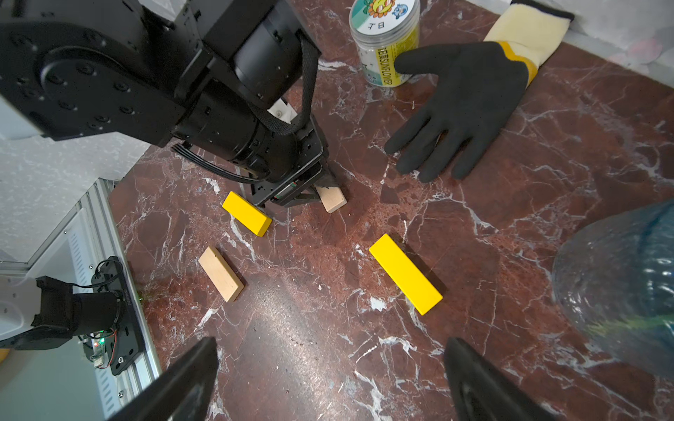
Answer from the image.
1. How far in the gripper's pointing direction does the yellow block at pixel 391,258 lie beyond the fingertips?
approximately 16.8 centimeters
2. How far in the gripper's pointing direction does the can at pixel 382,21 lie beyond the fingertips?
approximately 28.2 centimeters
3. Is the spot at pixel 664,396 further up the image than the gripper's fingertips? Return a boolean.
false
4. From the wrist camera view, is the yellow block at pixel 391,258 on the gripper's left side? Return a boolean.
false
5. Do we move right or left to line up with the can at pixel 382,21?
right
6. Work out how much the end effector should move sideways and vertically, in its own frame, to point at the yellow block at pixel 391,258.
right: 7.2 centimeters; down: 8.5 centimeters
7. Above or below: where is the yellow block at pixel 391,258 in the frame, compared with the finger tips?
above
